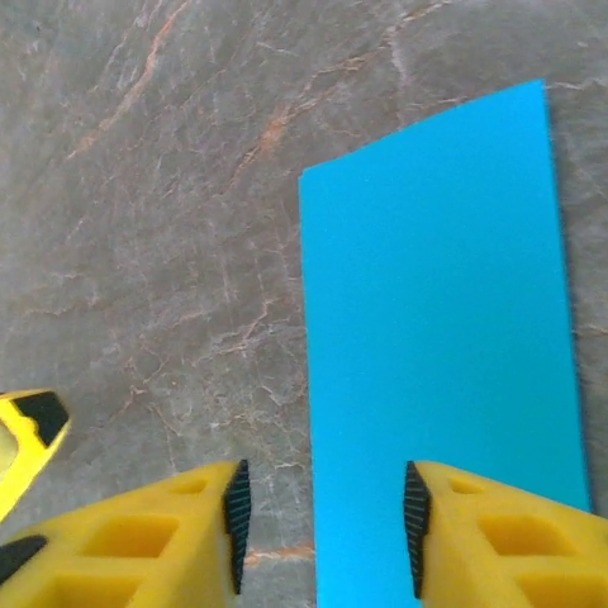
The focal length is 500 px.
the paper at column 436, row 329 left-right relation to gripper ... right
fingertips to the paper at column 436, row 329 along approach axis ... 7.0 cm
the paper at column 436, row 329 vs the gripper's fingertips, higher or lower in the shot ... higher
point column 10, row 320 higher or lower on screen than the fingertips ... higher
